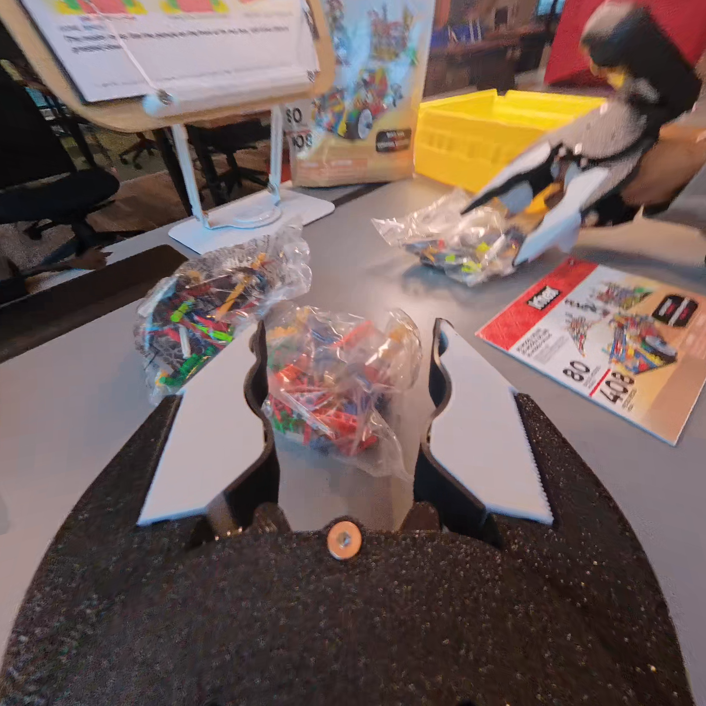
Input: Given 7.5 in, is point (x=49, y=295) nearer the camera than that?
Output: no
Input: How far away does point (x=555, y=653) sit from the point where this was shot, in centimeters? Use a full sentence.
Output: Measured from the camera, point (x=555, y=653) is 4.0 cm away.
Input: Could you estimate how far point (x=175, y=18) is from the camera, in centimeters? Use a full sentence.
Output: Point (x=175, y=18) appears at a camera distance of 28.8 cm.
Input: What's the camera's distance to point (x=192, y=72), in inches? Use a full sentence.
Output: Seen from the camera, point (x=192, y=72) lies at a depth of 11.9 in.
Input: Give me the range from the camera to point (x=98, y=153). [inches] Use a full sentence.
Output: Relative to the camera, point (x=98, y=153) sits at a depth of 132.7 in.
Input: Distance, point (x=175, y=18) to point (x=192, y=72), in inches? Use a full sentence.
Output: The direct distance between point (x=175, y=18) and point (x=192, y=72) works out to 1.7 in.
